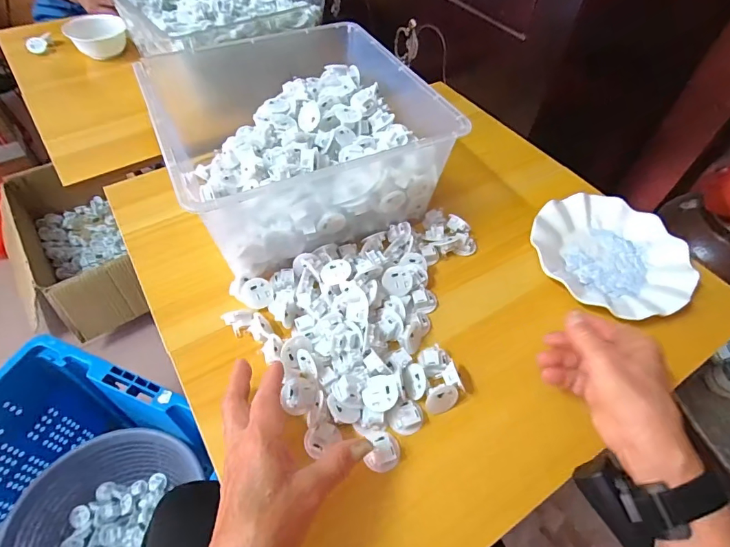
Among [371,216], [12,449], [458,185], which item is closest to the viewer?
[371,216]

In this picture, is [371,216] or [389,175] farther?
[371,216]

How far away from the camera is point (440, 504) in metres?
0.35

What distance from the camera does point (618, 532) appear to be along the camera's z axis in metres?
0.33

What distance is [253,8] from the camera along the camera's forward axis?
31.54 inches

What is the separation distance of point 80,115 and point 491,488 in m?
0.88

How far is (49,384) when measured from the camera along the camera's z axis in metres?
0.74

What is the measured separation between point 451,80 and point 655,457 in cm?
68.0

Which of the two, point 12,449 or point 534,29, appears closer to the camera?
point 534,29

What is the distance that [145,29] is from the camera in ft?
2.23

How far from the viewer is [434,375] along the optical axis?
0.41 meters

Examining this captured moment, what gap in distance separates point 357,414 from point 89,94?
877 mm

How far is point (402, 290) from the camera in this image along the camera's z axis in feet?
1.49

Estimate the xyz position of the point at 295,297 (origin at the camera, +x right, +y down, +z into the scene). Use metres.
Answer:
(-0.074, 0.025, 0.451)

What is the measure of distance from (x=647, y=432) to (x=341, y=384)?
23.9 centimetres

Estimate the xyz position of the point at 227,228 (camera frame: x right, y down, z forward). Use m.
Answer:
(-0.146, -0.048, 0.447)

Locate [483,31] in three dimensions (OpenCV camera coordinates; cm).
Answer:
(18.8, -38.2, 66.6)

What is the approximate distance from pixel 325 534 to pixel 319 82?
53.0 centimetres

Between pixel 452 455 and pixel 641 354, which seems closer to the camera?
pixel 641 354

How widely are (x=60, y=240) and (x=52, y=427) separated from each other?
0.62m

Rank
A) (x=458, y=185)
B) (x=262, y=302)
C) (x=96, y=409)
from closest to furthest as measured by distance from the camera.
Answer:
(x=262, y=302)
(x=458, y=185)
(x=96, y=409)

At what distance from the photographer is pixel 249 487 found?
0.27 meters

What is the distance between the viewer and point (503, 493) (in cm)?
35.9
